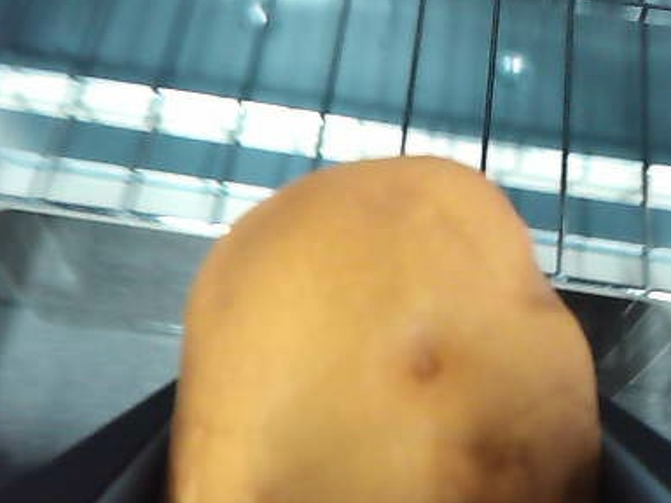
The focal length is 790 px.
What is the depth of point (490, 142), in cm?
27.6
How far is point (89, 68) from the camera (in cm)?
27.2
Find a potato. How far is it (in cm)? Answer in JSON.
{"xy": [388, 418], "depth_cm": 8.1}
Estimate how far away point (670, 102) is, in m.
0.292
